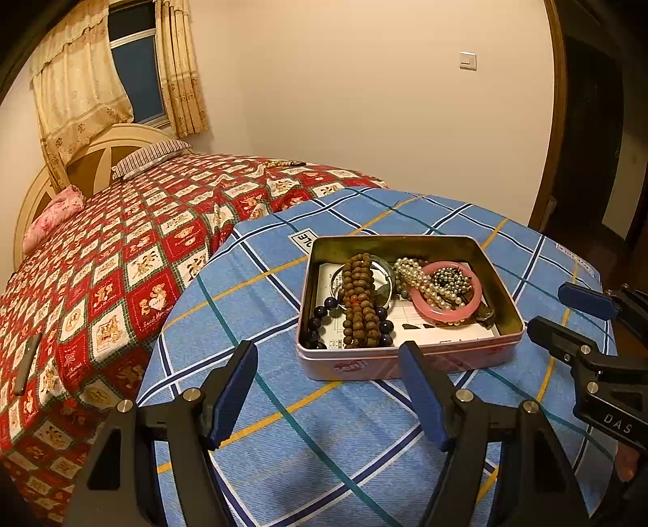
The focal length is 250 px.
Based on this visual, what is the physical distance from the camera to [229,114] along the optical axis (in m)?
1.877

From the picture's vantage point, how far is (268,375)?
0.207 meters

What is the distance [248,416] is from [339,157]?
5.603ft

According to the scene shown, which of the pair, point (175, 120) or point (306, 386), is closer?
point (306, 386)

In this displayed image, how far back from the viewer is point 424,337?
226 mm

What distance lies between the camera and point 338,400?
0.620ft

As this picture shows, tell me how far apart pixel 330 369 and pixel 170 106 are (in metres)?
2.327

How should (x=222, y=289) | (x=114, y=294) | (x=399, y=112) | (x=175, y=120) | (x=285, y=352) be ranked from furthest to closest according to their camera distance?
(x=175, y=120)
(x=399, y=112)
(x=114, y=294)
(x=222, y=289)
(x=285, y=352)

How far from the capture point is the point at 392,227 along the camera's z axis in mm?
363

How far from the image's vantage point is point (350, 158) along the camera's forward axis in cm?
153.4

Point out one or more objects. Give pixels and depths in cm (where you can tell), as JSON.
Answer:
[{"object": "pearl strand", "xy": [417, 275]}, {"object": "blue cloth", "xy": [284, 446], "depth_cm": 15.7}, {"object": "open pink tin", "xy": [357, 365], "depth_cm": 18.4}, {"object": "pink bangle", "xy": [446, 314]}, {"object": "red patterned quilt", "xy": [142, 263], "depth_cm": 36.1}]

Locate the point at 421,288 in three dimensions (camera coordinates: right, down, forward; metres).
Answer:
(0.097, 0.010, 0.243)

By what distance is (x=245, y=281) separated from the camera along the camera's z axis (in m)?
0.294

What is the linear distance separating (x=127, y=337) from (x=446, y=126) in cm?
144.6

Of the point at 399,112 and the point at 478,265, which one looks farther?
the point at 399,112

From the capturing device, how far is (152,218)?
535mm

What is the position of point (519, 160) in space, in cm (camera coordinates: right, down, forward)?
(92.6, -57.1, 82.3)

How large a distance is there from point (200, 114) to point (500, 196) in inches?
91.36
